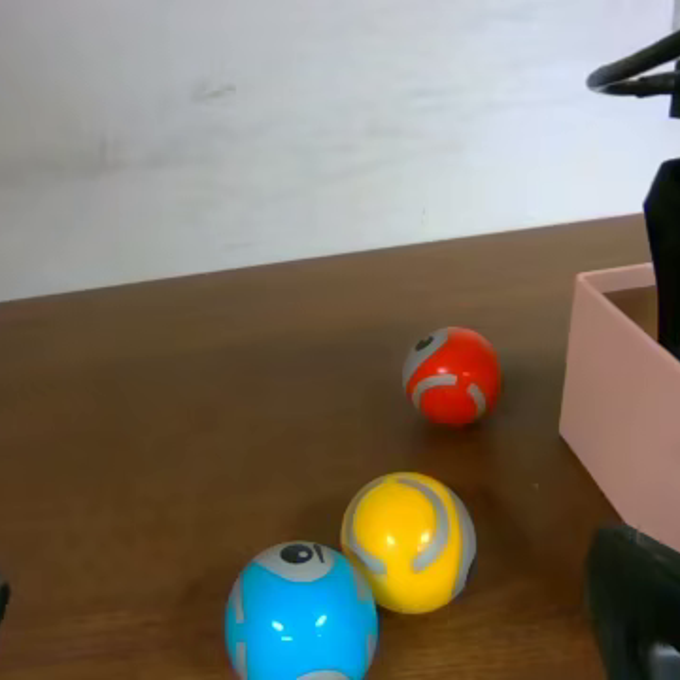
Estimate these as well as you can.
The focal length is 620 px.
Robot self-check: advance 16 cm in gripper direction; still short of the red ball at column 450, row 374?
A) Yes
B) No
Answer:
A)
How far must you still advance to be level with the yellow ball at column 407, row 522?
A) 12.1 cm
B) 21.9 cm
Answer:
A)
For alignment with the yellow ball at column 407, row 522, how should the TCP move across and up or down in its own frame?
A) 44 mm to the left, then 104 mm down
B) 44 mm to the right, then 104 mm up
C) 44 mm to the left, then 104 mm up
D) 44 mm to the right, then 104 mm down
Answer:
D)
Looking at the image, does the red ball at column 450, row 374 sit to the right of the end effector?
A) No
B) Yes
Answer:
B)
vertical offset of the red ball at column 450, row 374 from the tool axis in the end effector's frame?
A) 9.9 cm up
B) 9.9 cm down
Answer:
B)
